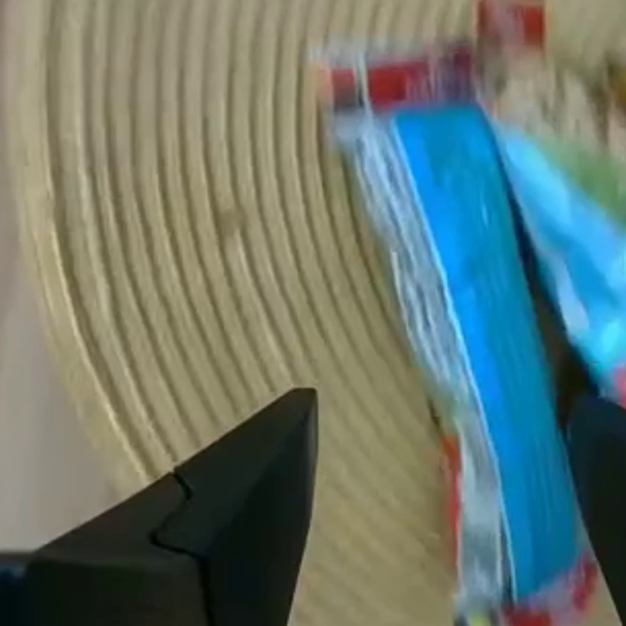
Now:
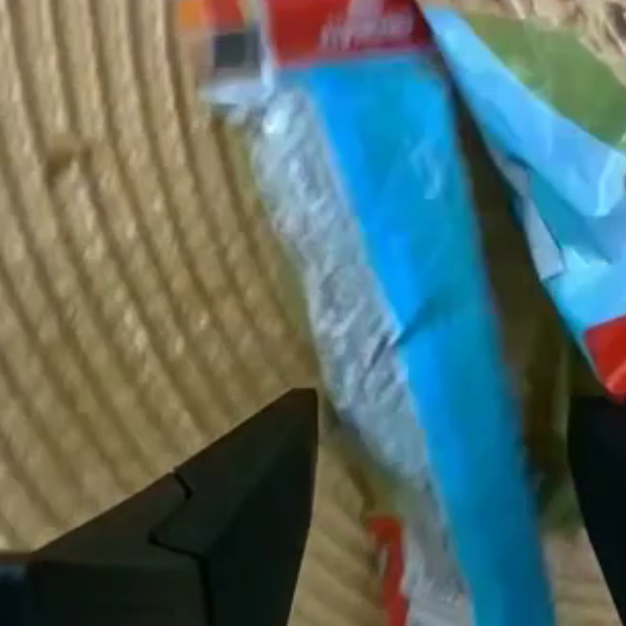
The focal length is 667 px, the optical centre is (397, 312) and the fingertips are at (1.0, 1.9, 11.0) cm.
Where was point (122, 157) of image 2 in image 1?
[266, 226]
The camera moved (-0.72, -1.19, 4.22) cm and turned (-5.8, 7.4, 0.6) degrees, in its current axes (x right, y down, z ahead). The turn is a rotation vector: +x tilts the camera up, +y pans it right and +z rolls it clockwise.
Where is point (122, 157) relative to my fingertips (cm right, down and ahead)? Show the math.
In image 1: (266, 226)
Lens distortion: small
Corrected for the turn = (266, 226) rotated by (5.8, -7.4, -0.6) degrees = (169, 154)
Disparity in x = 169 − 122 = 47 px
Pixels from centre = 169 − 397 = -228 px
Depth = (focal length × move right − pixels from centre × move ahead) / disparity = (667 × (-0.72) − (-228) × 4.22) / 47 = (-480.24 − (-962.16)) / 47 = 481.92 / 47 = 10.3 cm
Right of the camera = (x − centre x) × depth / focal length = (122 − 397) × 10.3 / 667 = -4.2 cm
Down from the camera = (y − centre y) × depth / focal length = (157 − 312) × 10.3 / 667 = -2.4 cm
From the fingertips = (right, down, depth) − fingertips = (-4.2, -2.4, 10.3) − (1.0, 1.9, 11.0) = (-5.2, -4.3, -0.7) cm
Between the fingers? no
